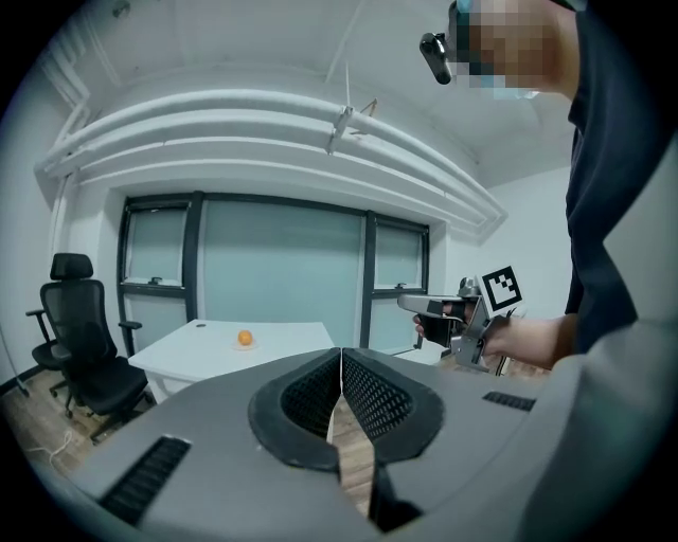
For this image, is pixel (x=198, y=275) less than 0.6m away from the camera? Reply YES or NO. NO
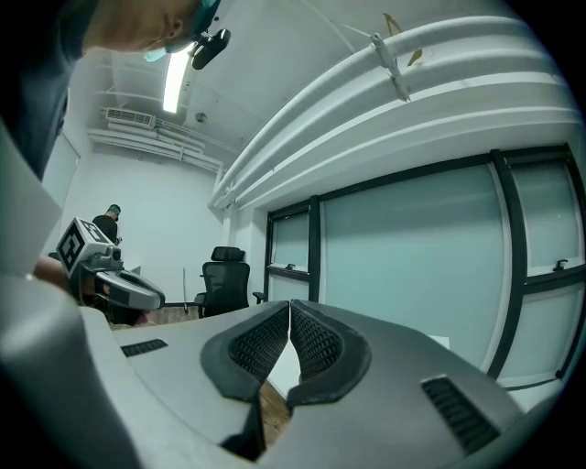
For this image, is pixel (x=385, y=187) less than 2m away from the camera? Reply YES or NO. YES
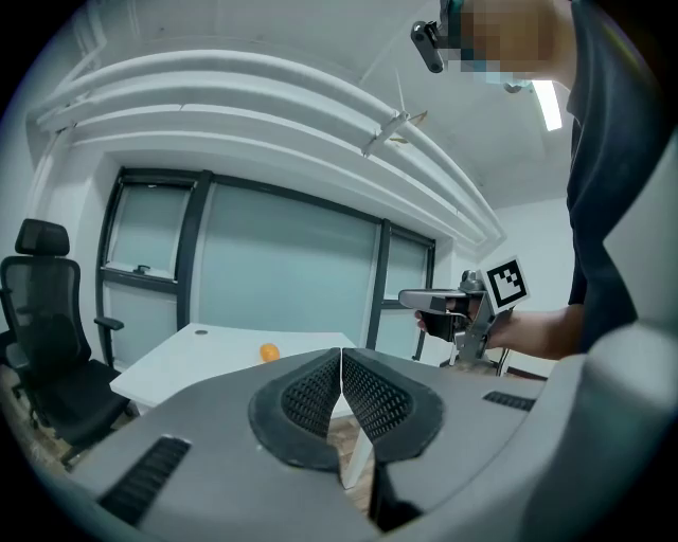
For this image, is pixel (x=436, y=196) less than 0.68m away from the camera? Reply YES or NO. NO
